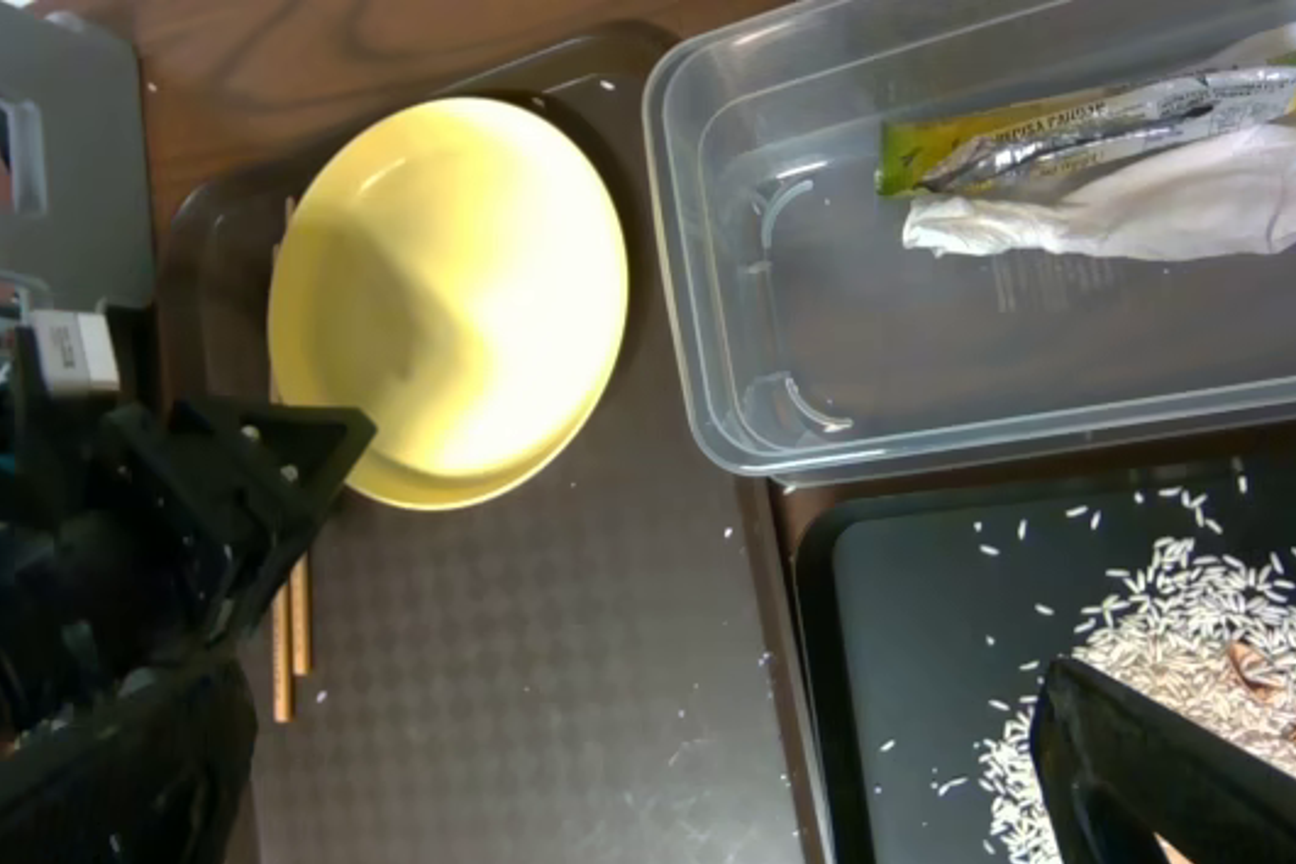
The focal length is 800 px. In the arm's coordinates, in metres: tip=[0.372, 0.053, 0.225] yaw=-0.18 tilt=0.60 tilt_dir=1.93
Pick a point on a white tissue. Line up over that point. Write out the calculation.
White tissue: pixel (1260, 186)
Going straight down, the gripper lands at: (826, 569)
Error right in the image ≈ 0.141 m
Error up in the image ≈ 0.130 m
Image right, in the arm's axes = (cos(yaw), sin(yaw)) = (cos(-0.18), sin(-0.18)) = (0.984, -0.179)
Image up, in the arm's axes = (-sin(yaw), cos(yaw)) = (0.179, 0.984)
Move = error right × image right + error up × image up = 0.141 × (0.984, -0.179) + 0.130 × (0.179, 0.984) = (0.162, 0.103) m
Goal = tip + move = (0.372, 0.053) + (0.162, 0.103) = (0.534, 0.156) m
Length of the move = √(0.162² + 0.103²) = 0.192 m
Already lined up (within 0.02 m)? 0.192 ≥ 0.02, so no
